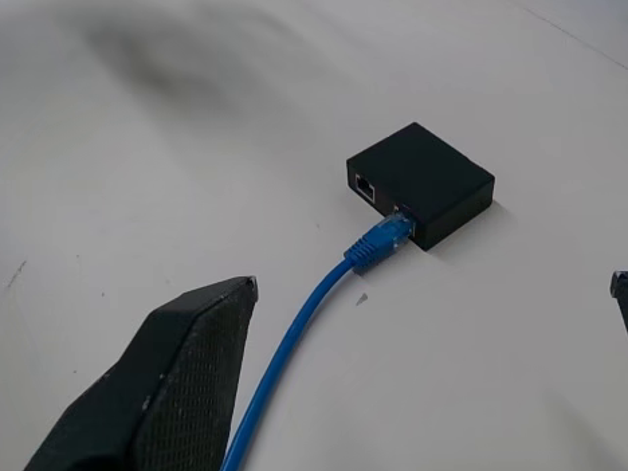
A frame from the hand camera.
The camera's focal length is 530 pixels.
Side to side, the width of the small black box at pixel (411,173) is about 57 millimeters.
